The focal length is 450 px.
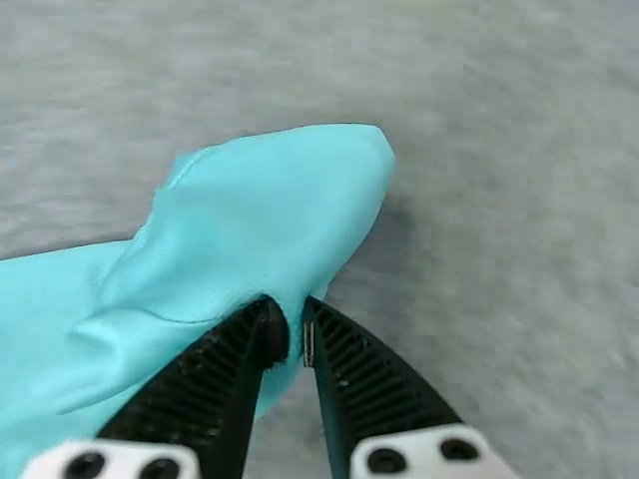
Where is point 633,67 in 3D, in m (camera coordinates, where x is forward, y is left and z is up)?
(0.282, -0.204, 0.105)

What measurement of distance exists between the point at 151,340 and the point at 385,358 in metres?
0.084

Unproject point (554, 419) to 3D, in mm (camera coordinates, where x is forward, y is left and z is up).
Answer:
(251, -137, -102)

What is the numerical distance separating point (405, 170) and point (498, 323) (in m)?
0.100

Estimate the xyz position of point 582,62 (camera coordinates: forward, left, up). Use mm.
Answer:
(278, -169, 106)

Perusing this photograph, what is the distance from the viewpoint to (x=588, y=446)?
25.1cm

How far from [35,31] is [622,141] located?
0.347 meters

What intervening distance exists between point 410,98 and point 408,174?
0.045 meters

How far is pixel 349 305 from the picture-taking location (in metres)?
0.246

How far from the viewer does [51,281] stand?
8.28 inches

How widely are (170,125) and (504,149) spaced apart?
0.630ft

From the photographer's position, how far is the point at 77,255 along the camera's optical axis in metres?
0.215

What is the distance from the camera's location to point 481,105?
268mm

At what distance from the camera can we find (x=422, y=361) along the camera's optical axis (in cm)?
24.7

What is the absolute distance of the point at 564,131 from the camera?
0.889ft

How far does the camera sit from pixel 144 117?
25.0 cm

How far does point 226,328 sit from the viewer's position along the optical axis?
0.114 meters

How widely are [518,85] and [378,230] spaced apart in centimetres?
12.4
